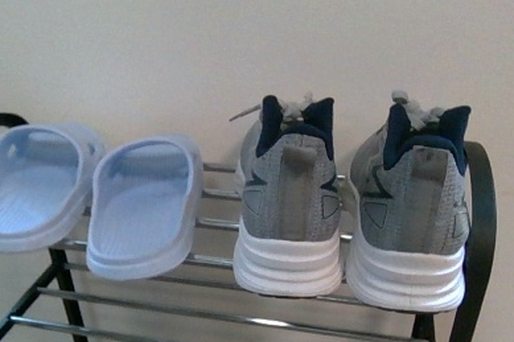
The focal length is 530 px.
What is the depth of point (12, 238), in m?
0.461
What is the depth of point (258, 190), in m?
0.379
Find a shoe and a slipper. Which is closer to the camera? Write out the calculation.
Shoe: pixel (288, 242), depth ≈ 38.1 cm
Slipper: pixel (147, 182), depth ≈ 50.4 cm
Comparison: 38.1 < 50.4
Closer to the camera: shoe
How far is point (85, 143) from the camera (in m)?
0.523
